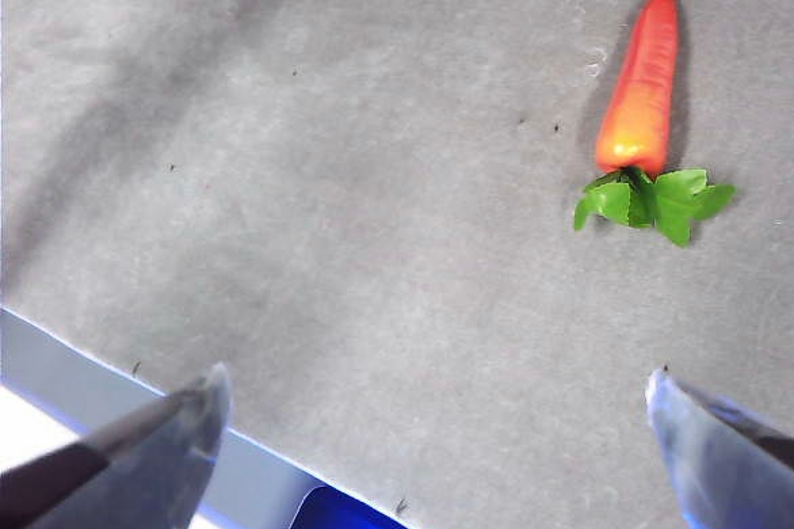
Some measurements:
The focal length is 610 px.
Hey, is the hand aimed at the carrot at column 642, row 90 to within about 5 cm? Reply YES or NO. NO
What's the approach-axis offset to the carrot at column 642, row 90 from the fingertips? 24.7 cm or so.
